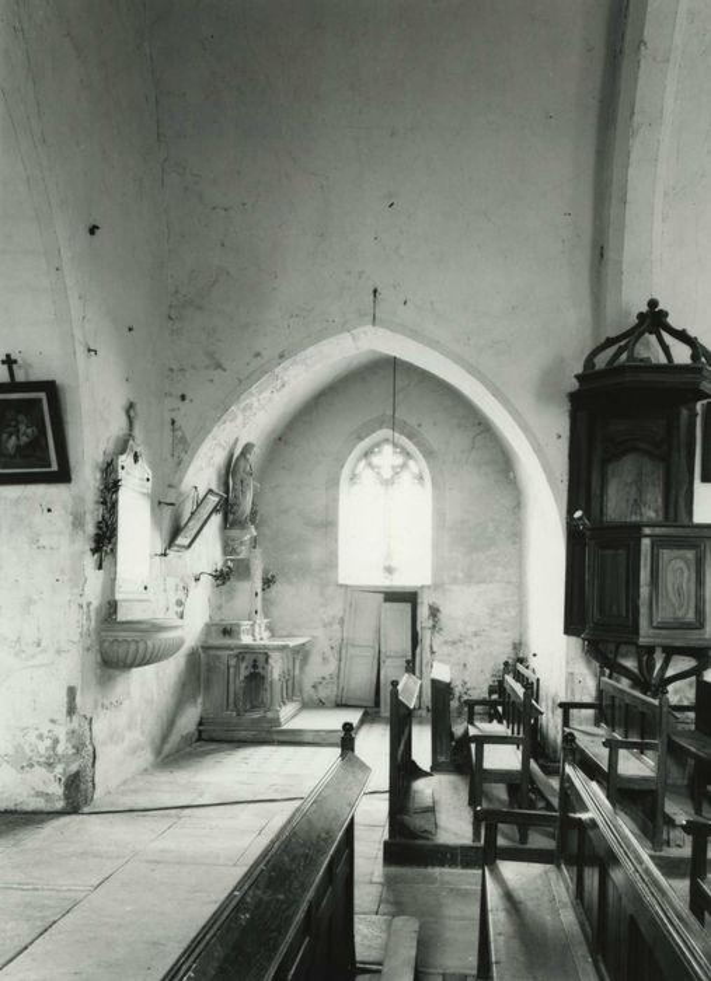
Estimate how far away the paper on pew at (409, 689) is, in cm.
643.4
